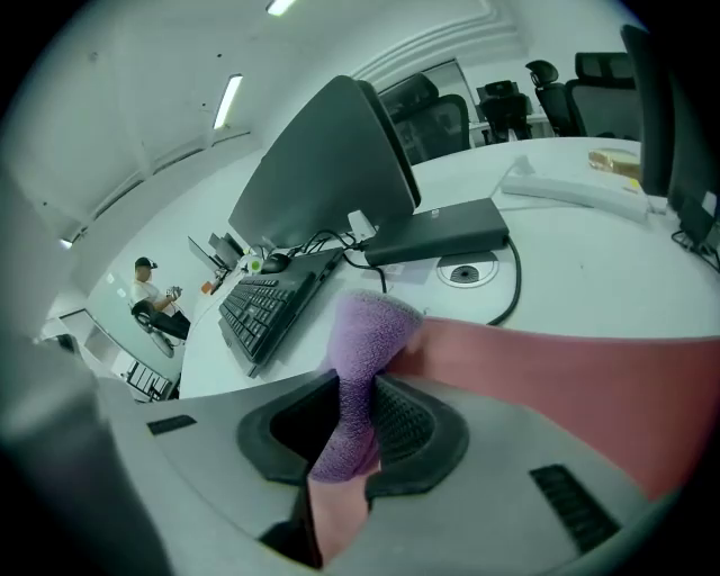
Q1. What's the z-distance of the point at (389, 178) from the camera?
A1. Estimated at 9.0 in.

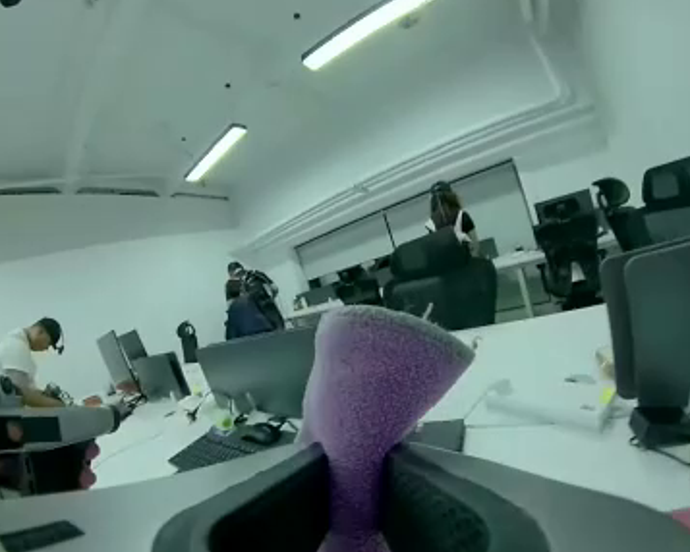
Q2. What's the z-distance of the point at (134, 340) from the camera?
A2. Estimated at 80.4 in.

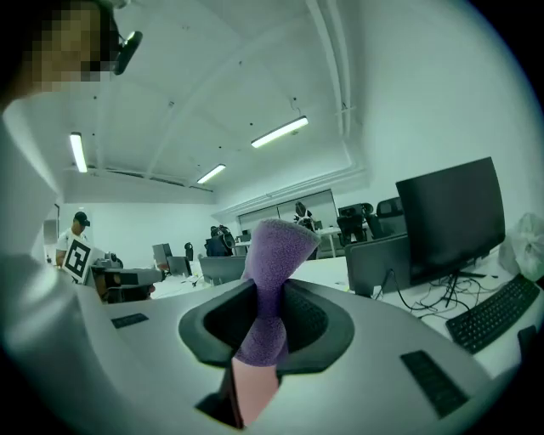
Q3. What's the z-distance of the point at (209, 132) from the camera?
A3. Estimated at 96.1 in.

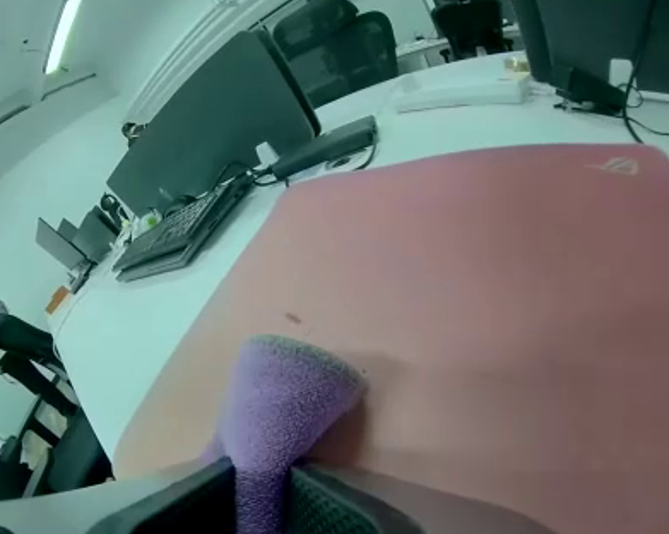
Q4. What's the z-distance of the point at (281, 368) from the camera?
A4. Estimated at 3.7 in.

